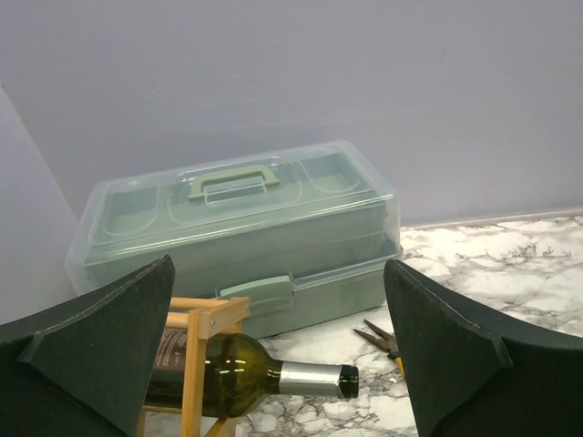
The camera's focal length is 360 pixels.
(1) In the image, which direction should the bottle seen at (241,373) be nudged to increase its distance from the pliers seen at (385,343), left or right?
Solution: left
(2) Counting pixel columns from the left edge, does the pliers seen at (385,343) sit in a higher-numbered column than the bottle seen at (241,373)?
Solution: yes
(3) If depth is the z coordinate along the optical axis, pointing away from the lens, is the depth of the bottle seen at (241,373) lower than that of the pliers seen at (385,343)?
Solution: yes
